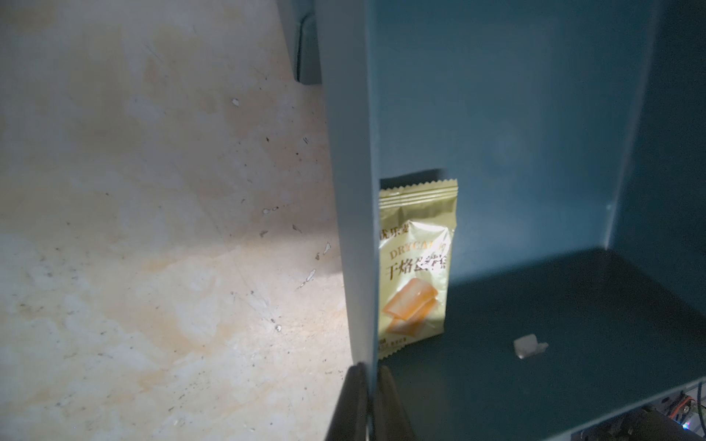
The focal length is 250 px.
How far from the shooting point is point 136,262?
15.0cm

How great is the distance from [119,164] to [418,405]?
19.5 cm

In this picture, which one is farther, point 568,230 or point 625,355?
point 568,230

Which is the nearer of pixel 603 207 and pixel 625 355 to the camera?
pixel 625 355

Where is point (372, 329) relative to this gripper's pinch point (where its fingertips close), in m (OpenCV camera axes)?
(0.004, -0.024, -0.027)

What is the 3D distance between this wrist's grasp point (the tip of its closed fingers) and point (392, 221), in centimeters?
5.4

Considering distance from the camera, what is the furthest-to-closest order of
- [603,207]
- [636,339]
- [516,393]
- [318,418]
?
[318,418] > [603,207] > [636,339] > [516,393]

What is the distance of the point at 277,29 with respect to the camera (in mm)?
153

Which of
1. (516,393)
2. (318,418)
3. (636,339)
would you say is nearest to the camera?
(516,393)

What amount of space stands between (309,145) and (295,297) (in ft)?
0.34

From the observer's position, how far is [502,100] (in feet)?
0.38

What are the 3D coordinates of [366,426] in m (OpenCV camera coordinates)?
(0.003, 0.051, 0.067)

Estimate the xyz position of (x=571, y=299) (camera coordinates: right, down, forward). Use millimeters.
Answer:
(129, 41, 148)

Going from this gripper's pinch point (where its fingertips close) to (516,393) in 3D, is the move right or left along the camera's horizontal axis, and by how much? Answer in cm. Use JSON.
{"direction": "right", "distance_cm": 6.8}

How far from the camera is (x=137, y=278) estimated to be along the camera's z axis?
0.15m

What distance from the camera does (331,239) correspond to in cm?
18.2

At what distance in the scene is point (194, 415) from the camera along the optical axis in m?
0.17

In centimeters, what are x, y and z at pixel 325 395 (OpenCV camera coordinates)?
(-2.5, 12.8, 20.0)

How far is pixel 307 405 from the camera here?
19.7 cm

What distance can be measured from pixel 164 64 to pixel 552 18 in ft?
0.66

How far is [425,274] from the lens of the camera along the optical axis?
10.7 cm

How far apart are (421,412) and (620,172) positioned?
6.50 inches

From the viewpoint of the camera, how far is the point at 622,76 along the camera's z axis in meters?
0.13

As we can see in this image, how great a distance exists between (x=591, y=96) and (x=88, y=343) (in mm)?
312

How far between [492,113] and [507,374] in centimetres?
11.2

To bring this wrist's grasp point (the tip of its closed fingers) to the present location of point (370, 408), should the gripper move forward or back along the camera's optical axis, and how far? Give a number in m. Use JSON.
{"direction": "back", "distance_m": 0.021}

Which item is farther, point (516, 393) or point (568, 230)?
point (568, 230)
